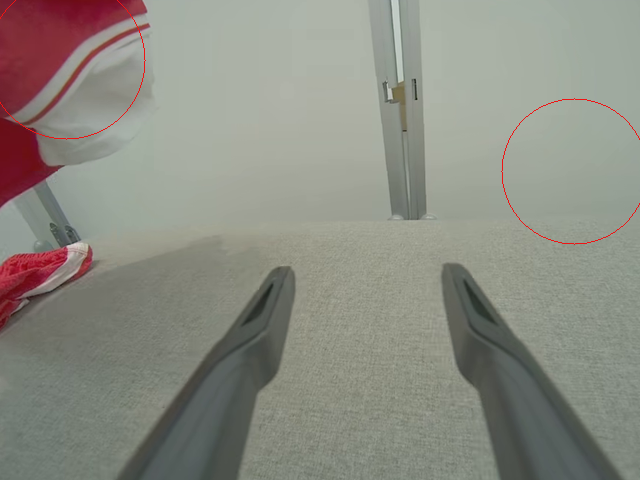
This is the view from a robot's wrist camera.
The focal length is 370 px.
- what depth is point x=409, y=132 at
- 683 millimeters.
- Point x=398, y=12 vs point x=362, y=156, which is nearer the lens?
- Point x=398, y=12.
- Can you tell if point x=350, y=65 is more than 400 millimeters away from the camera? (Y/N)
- Y.
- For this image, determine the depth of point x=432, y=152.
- 685 millimeters.
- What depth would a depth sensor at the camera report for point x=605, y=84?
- 537 millimeters.
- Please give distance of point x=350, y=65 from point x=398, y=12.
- 116 millimeters.
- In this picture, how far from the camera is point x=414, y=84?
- 640 millimeters.
